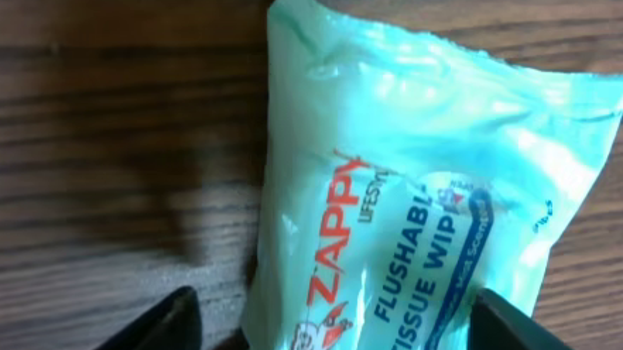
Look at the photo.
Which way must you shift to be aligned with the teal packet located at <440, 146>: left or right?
right
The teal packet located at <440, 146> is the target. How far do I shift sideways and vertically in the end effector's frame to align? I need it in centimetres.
2.2 cm to the right; 3.2 cm up
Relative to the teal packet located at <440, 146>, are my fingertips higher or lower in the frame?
lower
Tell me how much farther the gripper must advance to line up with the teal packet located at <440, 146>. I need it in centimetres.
1.3 cm
